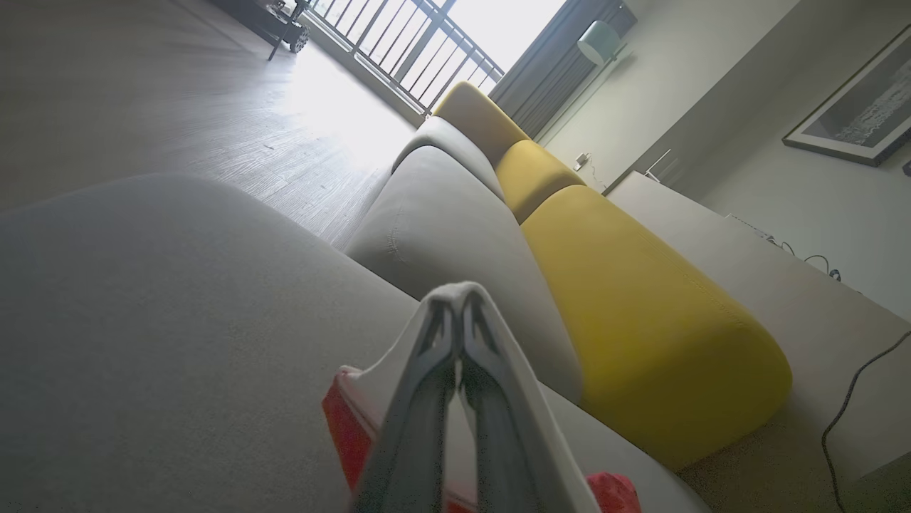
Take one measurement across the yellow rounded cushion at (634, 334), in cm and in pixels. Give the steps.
Real span ~ 43.6 cm
Edge pixels: (582, 399), (691, 265)
Span in the image = sqrt((691 - 582)**2 + (399 - 265)**2) = 173 px
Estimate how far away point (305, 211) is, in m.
1.14
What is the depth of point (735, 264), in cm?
103.4
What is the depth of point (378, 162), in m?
1.99
